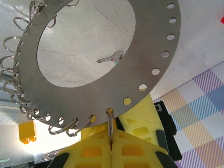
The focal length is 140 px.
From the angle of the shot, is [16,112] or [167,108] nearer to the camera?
[16,112]

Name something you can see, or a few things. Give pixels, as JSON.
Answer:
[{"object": "keyring", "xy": [87, 94]}]

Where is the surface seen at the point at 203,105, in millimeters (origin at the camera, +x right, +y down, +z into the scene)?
(425, 96, 621)

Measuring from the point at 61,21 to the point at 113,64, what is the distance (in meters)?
0.138

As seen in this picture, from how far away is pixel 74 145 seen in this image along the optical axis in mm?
69

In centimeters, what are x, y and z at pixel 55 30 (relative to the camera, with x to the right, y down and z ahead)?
(-6.9, -6.8, 17.2)

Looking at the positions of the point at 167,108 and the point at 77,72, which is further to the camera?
the point at 167,108

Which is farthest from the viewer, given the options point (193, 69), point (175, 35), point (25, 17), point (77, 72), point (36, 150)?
point (36, 150)

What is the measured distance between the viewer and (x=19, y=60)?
0.445 feet

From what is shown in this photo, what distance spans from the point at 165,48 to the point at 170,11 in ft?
0.078

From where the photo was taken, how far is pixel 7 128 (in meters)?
0.323

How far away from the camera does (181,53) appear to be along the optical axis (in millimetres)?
360

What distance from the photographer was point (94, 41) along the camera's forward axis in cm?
21.2

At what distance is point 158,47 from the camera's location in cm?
8.7

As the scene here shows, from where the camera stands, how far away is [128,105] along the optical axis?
3.38 inches

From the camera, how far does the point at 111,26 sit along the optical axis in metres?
0.202

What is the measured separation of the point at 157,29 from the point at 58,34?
13.6cm

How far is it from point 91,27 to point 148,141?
0.160 m
